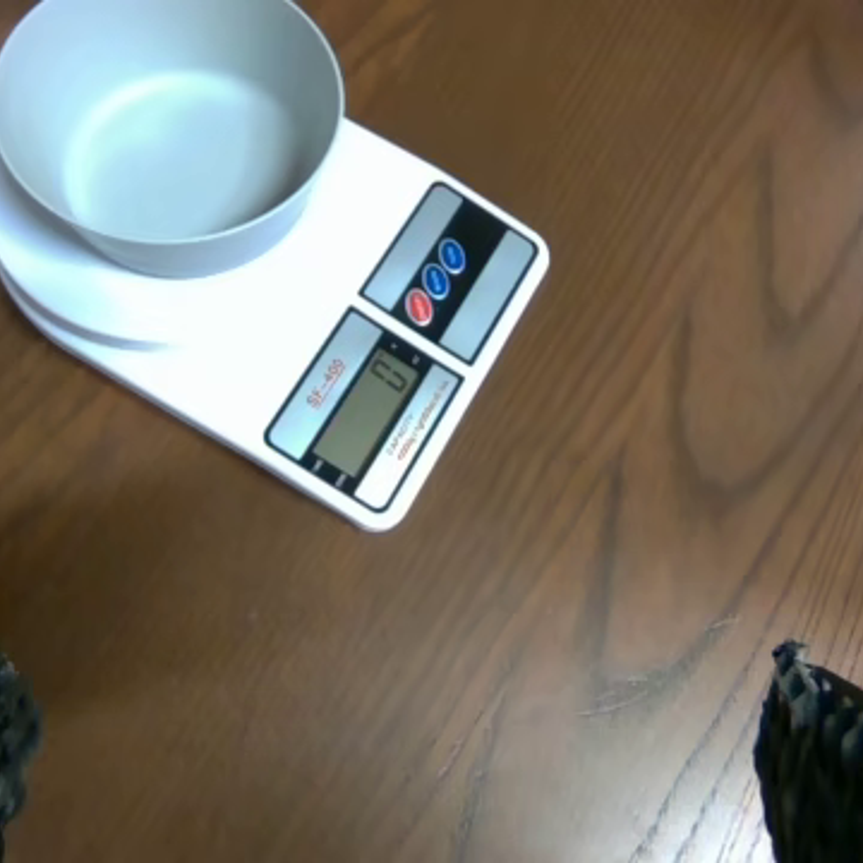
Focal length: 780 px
- Is the target, the display near (363,418), left or right of where the fingers are?
- Left.
- Figure out whether the scale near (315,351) lies left or right of the hand.
- Left.
- How far must the jaws travel forward to reach the level of the display near (363,418)? Give it in meters. Round it.
- ~0.21 m.
